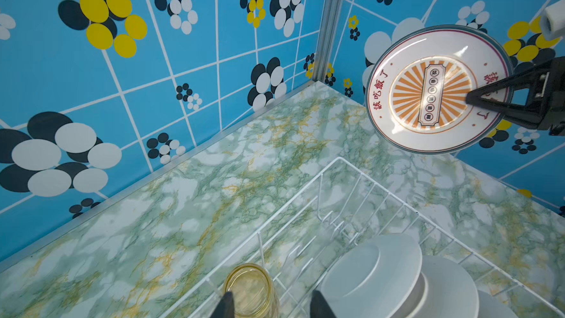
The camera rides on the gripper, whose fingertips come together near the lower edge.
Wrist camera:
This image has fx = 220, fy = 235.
How far left or right of the fingertips is the plate at pixel [442, 61]? Answer in metres. right 0.258
Say whether the dish rack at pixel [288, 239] is less than 0.6 meters from the pincer tips. Yes or no? Yes.
Would a 0.2 meters advance of the TCP along its approach vector fall short of the plate at pixel [442, 61]? Yes or no? Yes.
To aim at the plate at pixel [442, 61], must I shift up or down in what my camera sees? up
